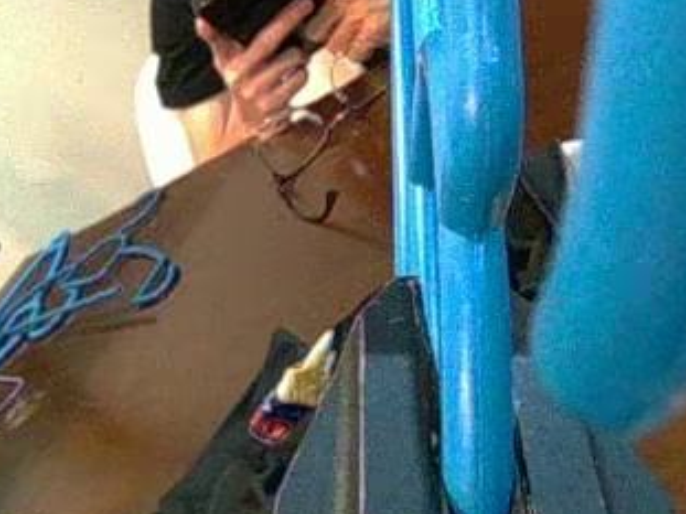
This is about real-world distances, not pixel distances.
From the spot at pixel [468, 336] to the spot at pixel [400, 497] it is 1.4 cm.
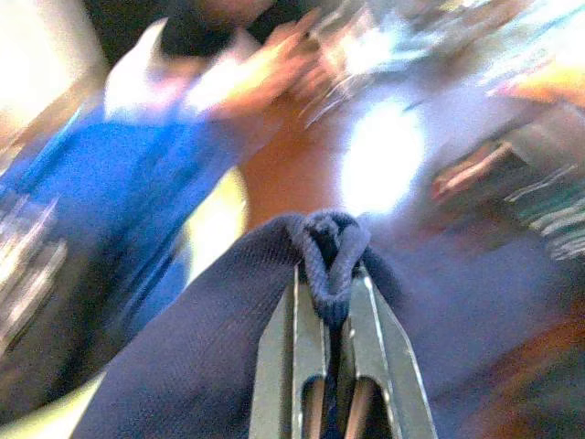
From the spot at pixel [505, 303] to the spot at pixel [175, 417] it is 19.4 cm.
